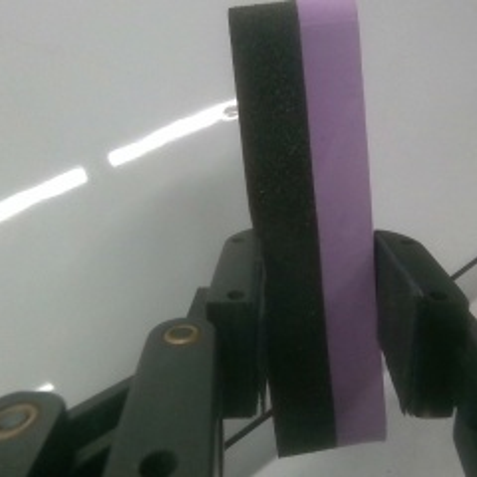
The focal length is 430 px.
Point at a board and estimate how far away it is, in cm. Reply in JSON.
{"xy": [56, 150], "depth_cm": 16.4}
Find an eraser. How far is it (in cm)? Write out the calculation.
Pixel: (318, 229)
Edges: (256, 232), (371, 220)
Size in the image = sqrt((371 - 256)^2 + (232 - 220)^2) = 116 px
Actual size: about 2.5 cm
Depth = focal length * actual size / size in the image = 430 * 2.5 / 116 = 9.3 cm
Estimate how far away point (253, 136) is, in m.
0.089
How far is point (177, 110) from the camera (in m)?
0.184
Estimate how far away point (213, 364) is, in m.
0.064
